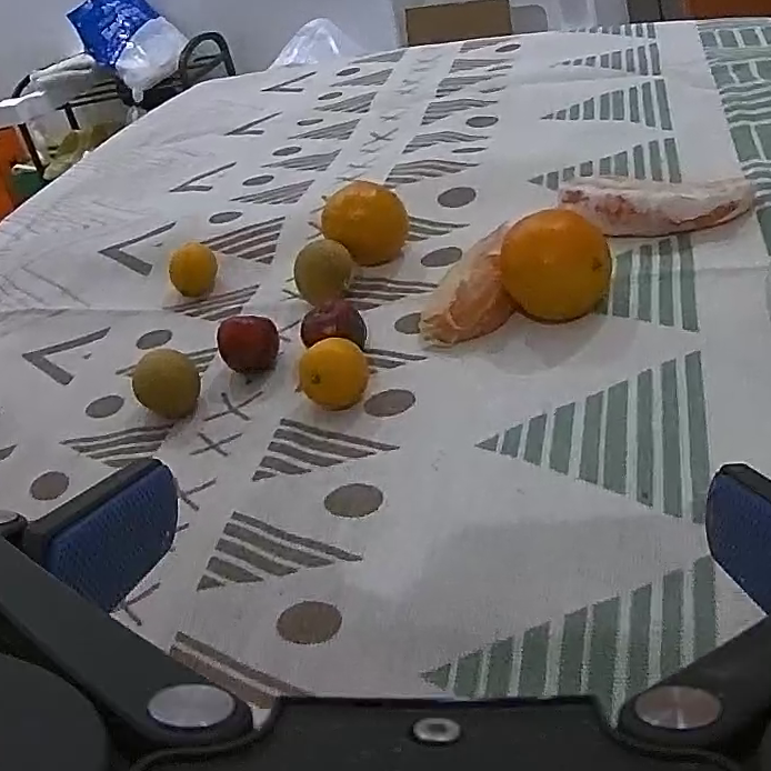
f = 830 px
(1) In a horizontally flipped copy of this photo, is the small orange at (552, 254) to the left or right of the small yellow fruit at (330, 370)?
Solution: Left
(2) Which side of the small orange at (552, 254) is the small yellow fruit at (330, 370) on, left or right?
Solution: Left
